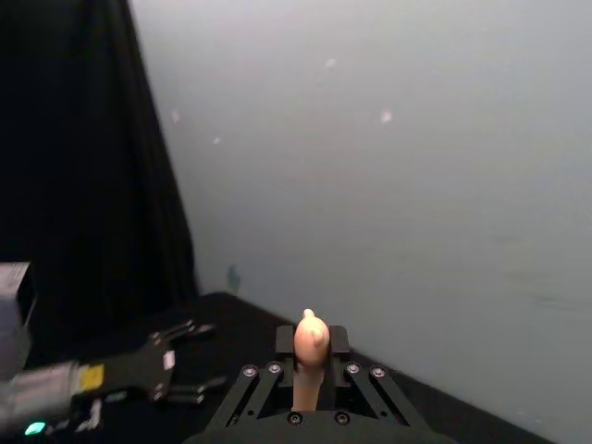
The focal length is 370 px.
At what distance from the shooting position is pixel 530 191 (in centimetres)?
34.1

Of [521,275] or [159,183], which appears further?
[159,183]

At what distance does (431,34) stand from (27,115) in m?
0.882

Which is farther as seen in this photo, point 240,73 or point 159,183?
point 159,183

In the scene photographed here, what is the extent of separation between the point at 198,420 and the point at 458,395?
34.1 centimetres

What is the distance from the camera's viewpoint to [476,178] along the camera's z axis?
37.7 centimetres

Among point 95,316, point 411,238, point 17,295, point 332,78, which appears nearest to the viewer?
point 17,295

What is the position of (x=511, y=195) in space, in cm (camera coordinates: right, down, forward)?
(21.4, -2.6, 35.5)

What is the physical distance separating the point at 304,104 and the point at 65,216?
2.291 ft

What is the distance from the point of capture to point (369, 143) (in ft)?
1.542

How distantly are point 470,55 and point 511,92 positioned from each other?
5.5 cm

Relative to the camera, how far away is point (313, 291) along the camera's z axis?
0.645 m

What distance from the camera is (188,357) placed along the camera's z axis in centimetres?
64.9

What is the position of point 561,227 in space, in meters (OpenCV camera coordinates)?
(0.244, 0.004, 0.329)

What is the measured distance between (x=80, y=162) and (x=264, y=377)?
0.955m

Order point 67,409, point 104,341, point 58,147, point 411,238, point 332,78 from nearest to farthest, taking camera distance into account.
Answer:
1. point 67,409
2. point 411,238
3. point 332,78
4. point 104,341
5. point 58,147

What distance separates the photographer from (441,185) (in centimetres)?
40.8

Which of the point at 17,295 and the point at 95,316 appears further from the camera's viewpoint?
the point at 95,316

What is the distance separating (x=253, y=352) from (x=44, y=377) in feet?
1.089

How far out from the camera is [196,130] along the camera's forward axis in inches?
32.56

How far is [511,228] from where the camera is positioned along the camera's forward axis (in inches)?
14.32

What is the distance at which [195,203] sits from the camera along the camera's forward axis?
0.928 m

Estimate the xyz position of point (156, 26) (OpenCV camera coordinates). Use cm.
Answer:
(-32.2, -46.0, 84.7)
